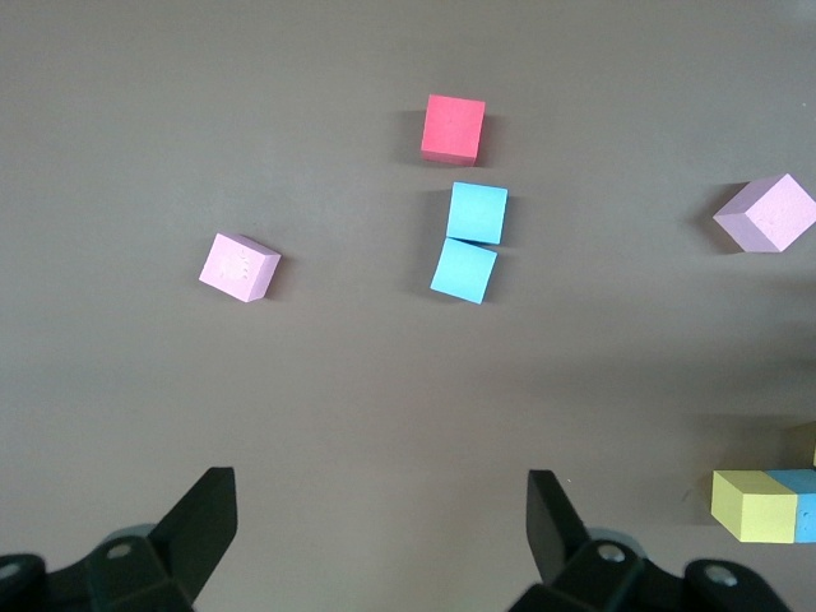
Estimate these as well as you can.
| TCP centering move for the light blue block near (466, 264) (cm; count left and down as positive) | (-7.0, -8.0) |
